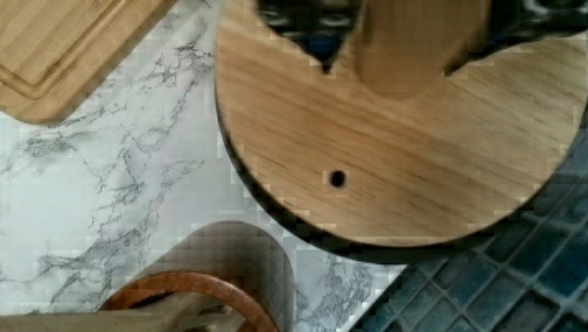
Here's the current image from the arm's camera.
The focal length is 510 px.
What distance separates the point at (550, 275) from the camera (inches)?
9.4
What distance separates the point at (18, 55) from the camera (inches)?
13.3
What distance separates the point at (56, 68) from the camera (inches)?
13.4
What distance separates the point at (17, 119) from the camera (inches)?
13.4
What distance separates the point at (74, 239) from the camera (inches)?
14.2
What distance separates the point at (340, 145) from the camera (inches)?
7.0
